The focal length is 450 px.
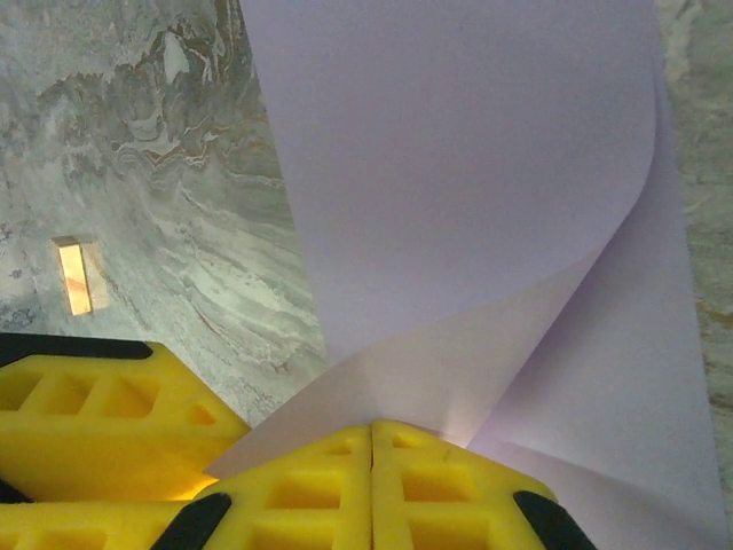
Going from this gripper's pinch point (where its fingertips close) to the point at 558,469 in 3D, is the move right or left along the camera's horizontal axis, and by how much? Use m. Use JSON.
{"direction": "right", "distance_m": 0.040}

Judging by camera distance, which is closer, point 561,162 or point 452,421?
point 561,162

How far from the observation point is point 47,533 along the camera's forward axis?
69 millimetres

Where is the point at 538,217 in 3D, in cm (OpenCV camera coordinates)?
(3.3, -1.1, 8.7)

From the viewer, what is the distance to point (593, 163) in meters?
0.077

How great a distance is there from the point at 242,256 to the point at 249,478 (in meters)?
0.114

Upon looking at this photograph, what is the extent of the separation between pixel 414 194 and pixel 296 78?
5.2 cm

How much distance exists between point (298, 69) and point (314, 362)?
9.2 cm

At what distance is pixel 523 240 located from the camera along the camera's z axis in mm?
91

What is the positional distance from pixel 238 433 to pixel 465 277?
0.059 meters

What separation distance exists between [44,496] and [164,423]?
36 mm

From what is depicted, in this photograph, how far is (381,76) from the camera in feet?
0.347

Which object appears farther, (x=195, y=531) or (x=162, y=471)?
(x=162, y=471)

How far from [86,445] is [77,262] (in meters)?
0.325

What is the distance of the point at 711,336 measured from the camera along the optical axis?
7.1 centimetres

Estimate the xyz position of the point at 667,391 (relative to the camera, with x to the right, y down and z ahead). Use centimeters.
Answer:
(5.2, 2.0, 7.7)

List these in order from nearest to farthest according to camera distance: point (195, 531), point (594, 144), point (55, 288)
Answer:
1. point (195, 531)
2. point (594, 144)
3. point (55, 288)

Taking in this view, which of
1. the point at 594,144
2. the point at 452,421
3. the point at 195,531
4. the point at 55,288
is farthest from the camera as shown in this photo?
the point at 55,288

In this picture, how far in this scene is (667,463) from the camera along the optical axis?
8.0cm

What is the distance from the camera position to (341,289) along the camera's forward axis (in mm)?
135

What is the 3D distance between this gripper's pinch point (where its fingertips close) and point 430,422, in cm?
1.6

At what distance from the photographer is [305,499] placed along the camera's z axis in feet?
0.238

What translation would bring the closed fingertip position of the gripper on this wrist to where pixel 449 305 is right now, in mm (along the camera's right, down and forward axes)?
(19, -28, 15)

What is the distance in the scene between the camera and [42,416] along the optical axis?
0.284 ft

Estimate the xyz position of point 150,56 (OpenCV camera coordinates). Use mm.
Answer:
(-93, -93, 189)

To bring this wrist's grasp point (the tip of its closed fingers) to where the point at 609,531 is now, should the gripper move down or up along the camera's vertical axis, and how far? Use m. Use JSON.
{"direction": "down", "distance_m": 0.017}

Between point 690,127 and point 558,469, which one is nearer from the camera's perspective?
point 690,127
